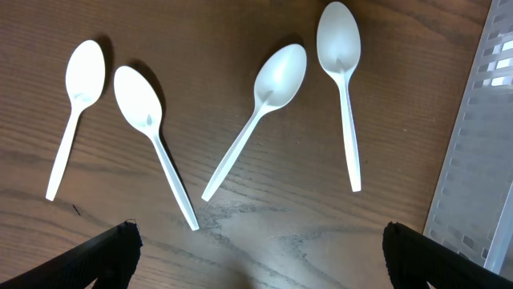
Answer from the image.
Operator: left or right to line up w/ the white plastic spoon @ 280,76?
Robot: right
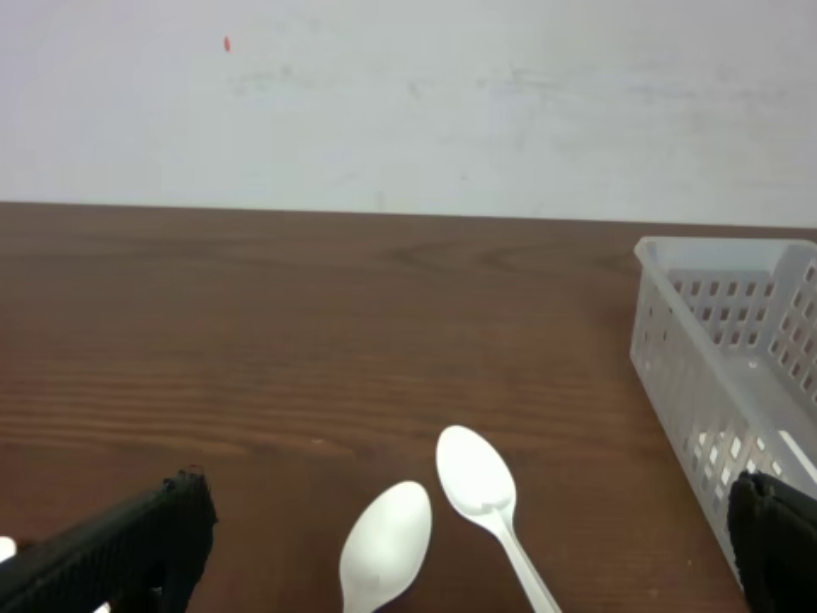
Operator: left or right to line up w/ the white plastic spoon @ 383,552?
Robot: left
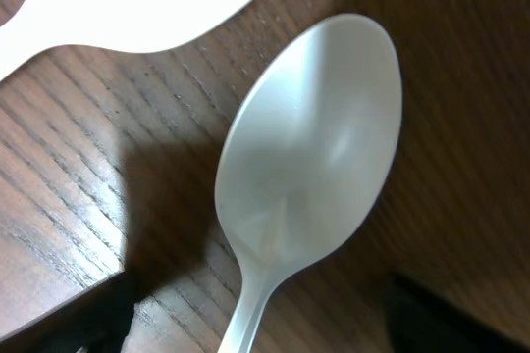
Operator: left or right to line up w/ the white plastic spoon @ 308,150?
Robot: right
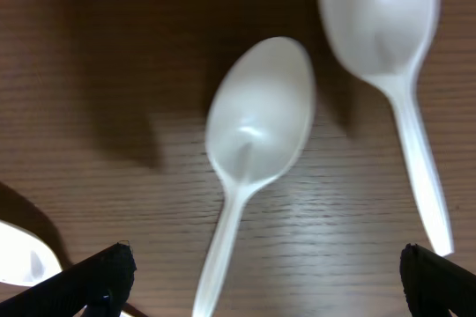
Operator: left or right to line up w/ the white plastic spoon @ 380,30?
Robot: right
